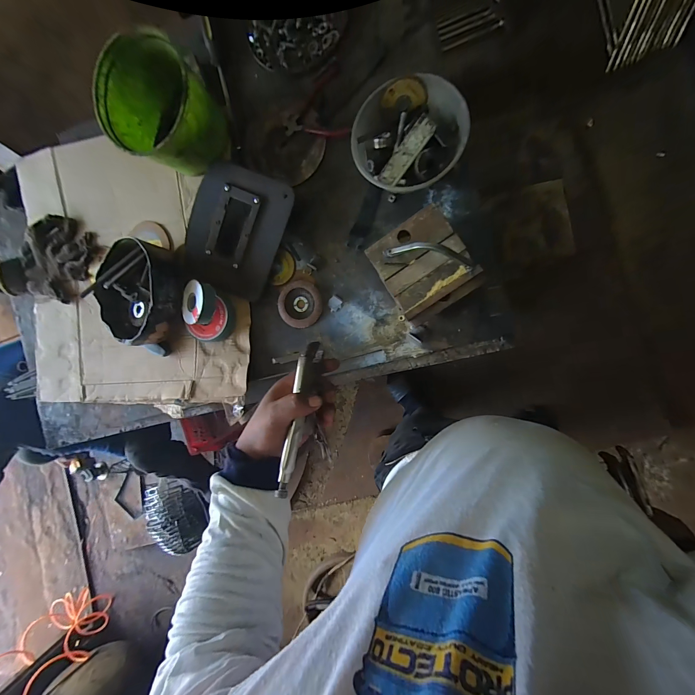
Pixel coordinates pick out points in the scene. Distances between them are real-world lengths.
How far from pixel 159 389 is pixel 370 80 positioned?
0.707m

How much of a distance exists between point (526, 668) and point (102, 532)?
2.088 meters

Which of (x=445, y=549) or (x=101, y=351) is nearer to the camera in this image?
(x=445, y=549)

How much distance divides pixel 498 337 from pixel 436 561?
1.327ft

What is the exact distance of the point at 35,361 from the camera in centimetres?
73.7

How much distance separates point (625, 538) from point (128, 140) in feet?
2.666

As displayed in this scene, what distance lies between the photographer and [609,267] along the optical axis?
1117mm

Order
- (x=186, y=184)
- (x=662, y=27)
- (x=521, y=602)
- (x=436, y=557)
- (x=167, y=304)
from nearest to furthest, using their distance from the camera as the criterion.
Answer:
(x=521, y=602) → (x=436, y=557) → (x=167, y=304) → (x=186, y=184) → (x=662, y=27)

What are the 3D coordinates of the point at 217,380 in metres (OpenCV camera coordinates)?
(-0.248, 0.062, 0.591)

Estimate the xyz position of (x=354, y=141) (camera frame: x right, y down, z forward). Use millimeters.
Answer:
(11, -323, 486)

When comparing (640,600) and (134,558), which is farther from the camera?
(134,558)

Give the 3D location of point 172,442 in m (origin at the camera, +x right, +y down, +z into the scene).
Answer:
(-0.647, 0.350, 1.145)

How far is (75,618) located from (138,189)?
2007 mm

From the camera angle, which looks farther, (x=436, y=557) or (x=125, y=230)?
(x=125, y=230)

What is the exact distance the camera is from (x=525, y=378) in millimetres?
1341

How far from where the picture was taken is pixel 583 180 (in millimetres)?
1116

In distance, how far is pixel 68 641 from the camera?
53.95 inches

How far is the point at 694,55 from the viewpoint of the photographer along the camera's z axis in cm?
103.7

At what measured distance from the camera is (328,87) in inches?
21.76

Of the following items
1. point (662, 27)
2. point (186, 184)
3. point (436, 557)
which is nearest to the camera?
point (436, 557)

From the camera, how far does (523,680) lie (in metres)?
0.131

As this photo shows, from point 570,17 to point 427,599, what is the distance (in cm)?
183.1

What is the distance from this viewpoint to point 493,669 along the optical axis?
14.0cm
